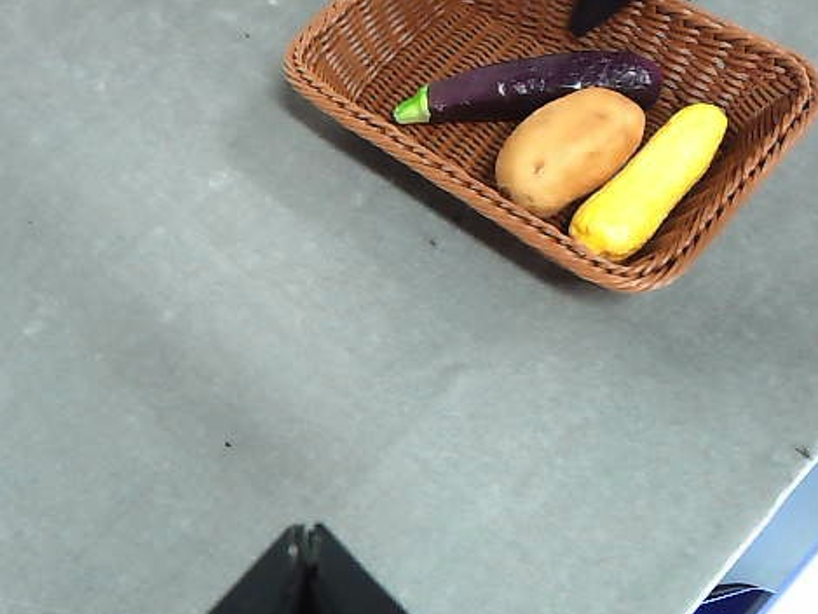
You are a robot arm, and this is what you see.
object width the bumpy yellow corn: 0.036 m
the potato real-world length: 0.092 m
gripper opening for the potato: 0.060 m
